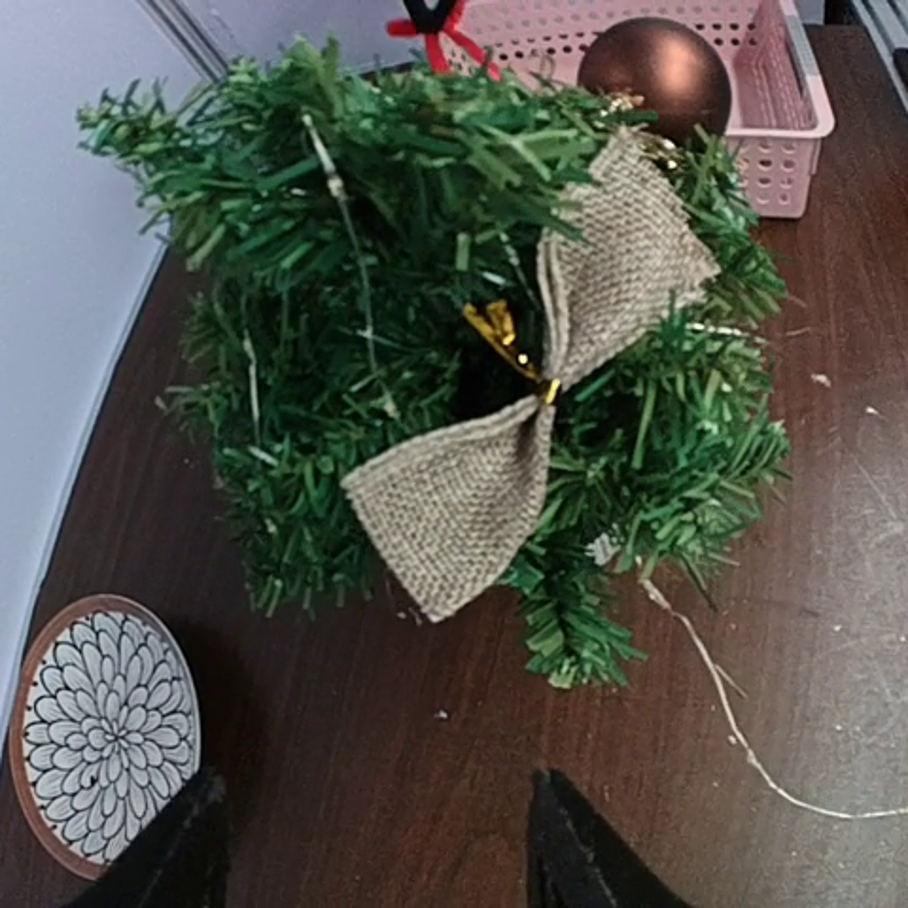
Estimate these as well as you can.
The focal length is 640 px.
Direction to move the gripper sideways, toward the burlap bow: right.
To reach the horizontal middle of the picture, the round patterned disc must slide right.
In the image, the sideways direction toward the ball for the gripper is right.
